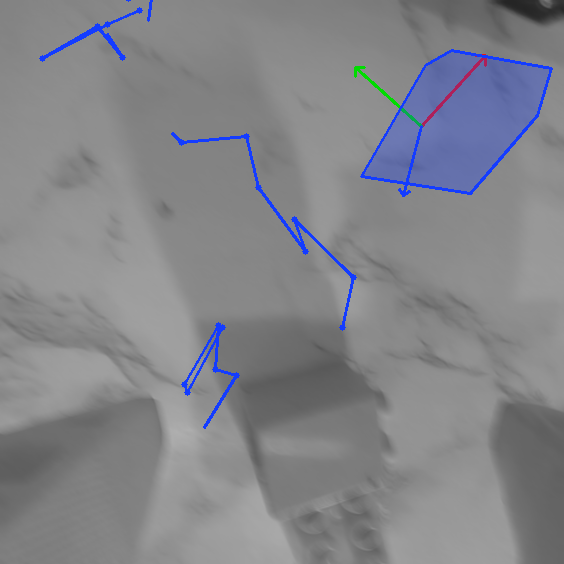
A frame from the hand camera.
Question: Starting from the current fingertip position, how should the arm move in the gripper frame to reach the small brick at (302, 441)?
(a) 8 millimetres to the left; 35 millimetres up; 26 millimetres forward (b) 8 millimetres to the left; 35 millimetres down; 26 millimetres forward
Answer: (b)

